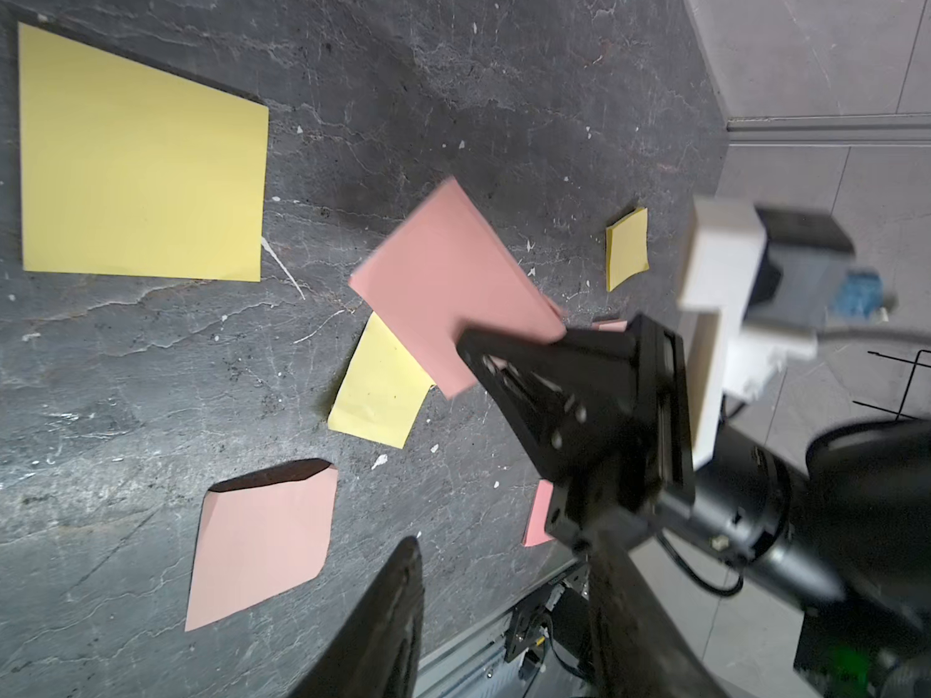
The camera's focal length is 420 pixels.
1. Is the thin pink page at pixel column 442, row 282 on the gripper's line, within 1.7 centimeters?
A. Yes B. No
B
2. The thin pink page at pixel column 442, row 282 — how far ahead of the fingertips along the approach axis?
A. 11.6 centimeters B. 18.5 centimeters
A
